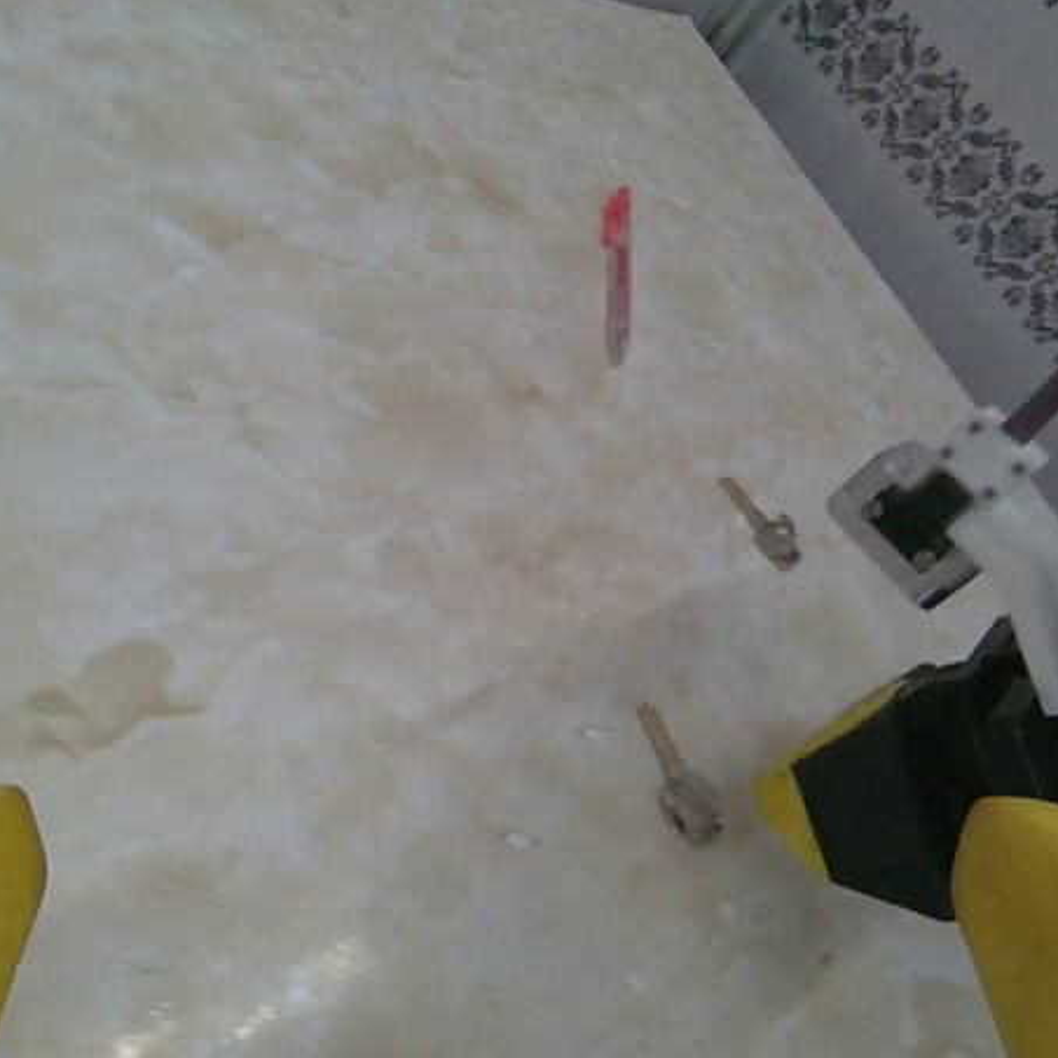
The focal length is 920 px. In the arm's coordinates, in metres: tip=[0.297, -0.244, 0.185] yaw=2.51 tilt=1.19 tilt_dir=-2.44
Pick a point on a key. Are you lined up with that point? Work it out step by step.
Key: at (689, 801)
Going straight down, the gripper lands at: (121, 1050)
Error right in the image ≈ 0.174 m
Error up in the image ≈ 0.089 m
Image right, in the arm's axes = (cos(yaw), sin(yaw)) = (cos(2.51), sin(2.51)) = (-0.807, 0.590)
Image up, in the arm's axes = (-sin(yaw), cos(yaw)) = (-0.590, -0.807)
Move = error right × image right + error up × image up = 0.174 × (-0.807, 0.590) + 0.089 × (-0.590, -0.807) = (-0.193, 0.031) m
Goal = tip + move = (0.297, -0.244) + (-0.193, 0.031) = (0.104, -0.213) m
Length of the move = √((-0.193)² + 0.031²) = 0.195 m
Lined up (within 0.02 m)? 0.195 ≥ 0.02, so no
